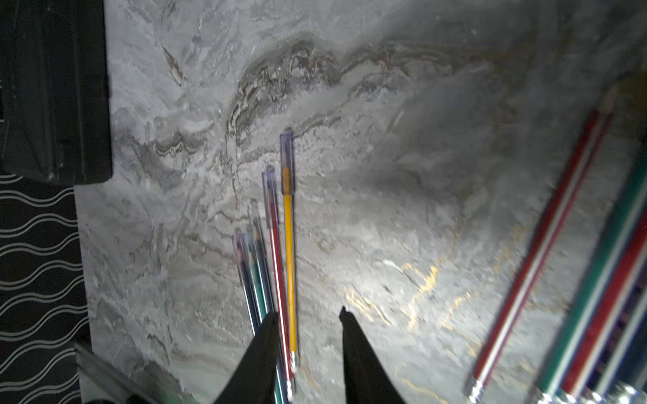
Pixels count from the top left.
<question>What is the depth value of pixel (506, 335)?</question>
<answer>13.4 centimeters.</answer>
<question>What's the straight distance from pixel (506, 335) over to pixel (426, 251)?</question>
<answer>6.1 centimeters.</answer>
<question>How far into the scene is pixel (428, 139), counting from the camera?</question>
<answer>14.3 centimeters.</answer>
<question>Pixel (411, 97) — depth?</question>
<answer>14.5 centimeters.</answer>
